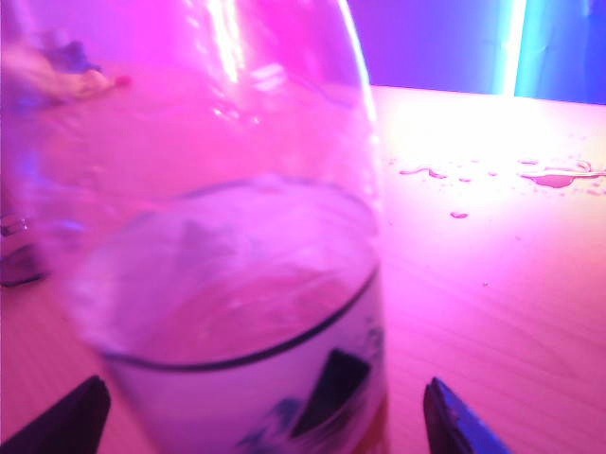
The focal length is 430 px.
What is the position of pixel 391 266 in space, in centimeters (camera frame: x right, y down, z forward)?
(5.6, 2.7, 28.7)

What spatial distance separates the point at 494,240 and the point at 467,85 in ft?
5.48

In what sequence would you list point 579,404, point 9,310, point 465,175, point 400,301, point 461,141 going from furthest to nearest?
point 461,141 > point 465,175 > point 9,310 > point 400,301 > point 579,404

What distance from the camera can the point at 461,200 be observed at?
34.7cm

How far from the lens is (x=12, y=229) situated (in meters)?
0.31

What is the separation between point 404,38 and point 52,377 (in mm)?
1814

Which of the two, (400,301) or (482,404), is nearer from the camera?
(482,404)

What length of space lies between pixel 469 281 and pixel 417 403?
0.10 metres

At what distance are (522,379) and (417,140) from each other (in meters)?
0.30

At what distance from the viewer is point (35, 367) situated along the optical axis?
0.814ft

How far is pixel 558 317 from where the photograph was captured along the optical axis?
0.23m

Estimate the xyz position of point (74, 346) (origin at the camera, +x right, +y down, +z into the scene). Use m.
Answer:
(-0.140, 0.073, 0.259)

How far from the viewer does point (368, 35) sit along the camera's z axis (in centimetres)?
181.6

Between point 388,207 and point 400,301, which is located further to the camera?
point 388,207

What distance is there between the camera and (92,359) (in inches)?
9.80

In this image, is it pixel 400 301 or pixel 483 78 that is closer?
pixel 400 301

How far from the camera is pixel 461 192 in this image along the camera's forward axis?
1.178 feet

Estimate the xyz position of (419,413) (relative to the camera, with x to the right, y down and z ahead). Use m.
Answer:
(0.051, 0.086, 0.197)

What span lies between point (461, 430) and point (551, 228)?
10.32 inches

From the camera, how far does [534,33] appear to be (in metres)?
1.61

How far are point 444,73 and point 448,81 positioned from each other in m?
0.04

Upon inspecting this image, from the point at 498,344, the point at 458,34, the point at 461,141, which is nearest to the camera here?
the point at 498,344

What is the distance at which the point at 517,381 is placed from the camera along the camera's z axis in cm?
20.5
